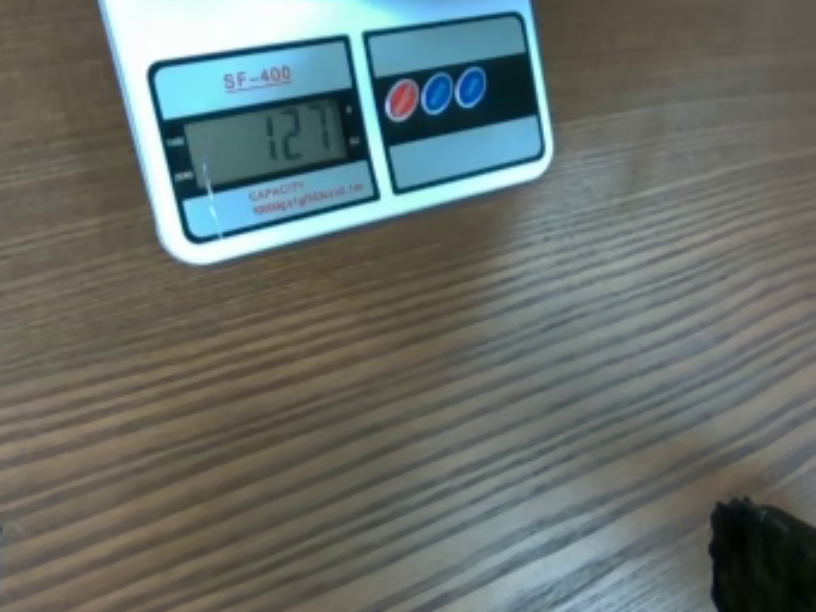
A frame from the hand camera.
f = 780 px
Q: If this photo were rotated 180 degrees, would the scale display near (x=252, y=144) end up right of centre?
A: yes
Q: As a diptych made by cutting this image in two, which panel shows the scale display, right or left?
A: left
